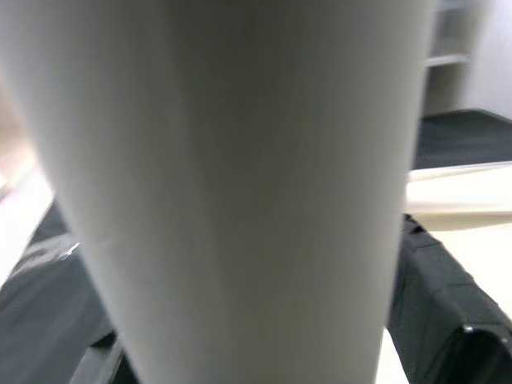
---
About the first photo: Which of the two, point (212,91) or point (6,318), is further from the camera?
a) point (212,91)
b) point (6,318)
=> b
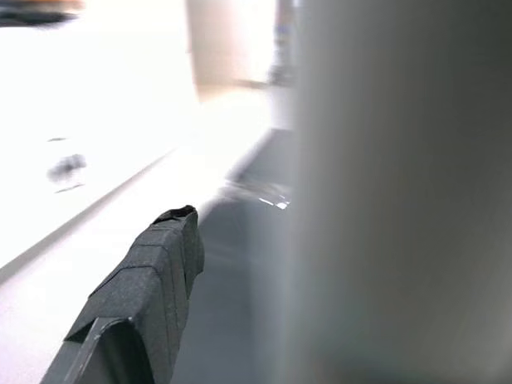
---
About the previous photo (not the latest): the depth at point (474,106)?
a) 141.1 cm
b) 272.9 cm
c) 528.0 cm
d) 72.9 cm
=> d
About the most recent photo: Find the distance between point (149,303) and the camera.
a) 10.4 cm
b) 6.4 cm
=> b
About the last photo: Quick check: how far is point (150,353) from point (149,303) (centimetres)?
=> 1.0 cm
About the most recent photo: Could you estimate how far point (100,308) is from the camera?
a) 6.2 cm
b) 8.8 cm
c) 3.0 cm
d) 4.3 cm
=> a
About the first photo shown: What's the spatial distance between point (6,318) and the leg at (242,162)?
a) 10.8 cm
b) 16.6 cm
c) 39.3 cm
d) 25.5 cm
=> c
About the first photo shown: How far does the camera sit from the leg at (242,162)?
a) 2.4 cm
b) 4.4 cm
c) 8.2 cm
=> b
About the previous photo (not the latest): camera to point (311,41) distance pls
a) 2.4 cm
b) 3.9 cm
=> b
